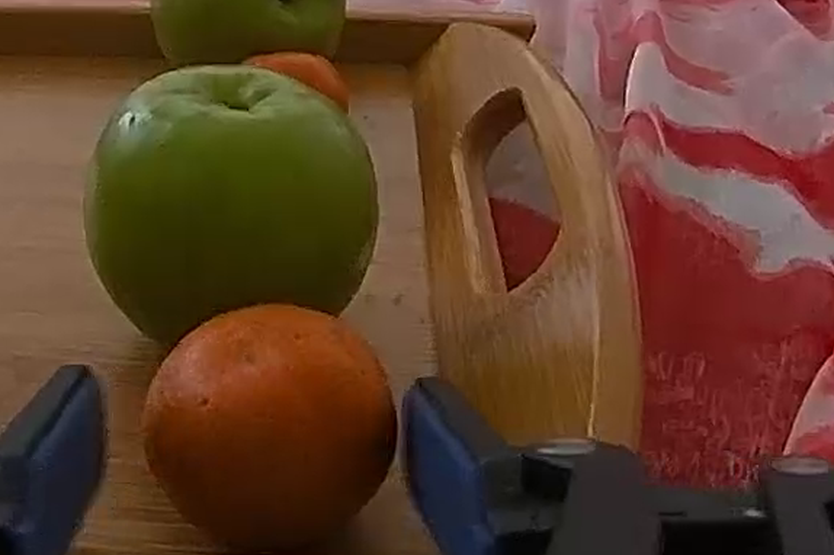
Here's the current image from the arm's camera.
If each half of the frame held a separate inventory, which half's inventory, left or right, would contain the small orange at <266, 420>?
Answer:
left
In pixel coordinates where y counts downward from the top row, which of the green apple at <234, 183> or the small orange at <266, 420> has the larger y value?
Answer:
the small orange
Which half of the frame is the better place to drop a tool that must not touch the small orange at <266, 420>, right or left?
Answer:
right
